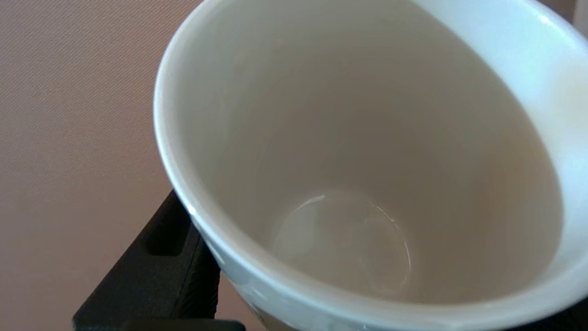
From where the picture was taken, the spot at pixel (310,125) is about 0.133 metres away.
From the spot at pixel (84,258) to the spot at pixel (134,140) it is 0.141 metres.
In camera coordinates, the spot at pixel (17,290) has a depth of 0.380 metres.
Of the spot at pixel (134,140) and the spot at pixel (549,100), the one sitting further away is the spot at pixel (134,140).
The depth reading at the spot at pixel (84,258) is 0.366 metres.
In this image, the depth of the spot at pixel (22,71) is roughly 0.285 metres.
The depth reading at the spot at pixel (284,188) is 0.148 metres.
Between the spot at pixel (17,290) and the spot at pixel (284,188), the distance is 0.371 metres.
